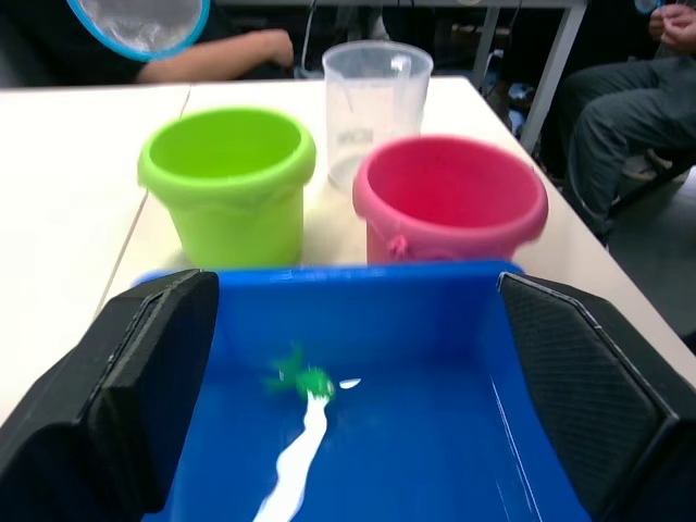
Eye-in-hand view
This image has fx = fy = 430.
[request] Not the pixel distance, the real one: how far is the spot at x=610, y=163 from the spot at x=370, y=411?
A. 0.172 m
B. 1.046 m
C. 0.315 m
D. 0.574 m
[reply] B
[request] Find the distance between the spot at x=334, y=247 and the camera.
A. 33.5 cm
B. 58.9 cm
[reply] A
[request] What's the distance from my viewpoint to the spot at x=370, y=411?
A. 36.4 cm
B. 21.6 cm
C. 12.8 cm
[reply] B
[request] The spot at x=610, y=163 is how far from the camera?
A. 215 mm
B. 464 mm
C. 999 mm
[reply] C
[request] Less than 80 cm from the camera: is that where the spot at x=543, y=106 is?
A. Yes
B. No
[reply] B
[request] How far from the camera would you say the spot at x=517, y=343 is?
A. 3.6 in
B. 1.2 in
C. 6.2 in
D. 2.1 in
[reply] A
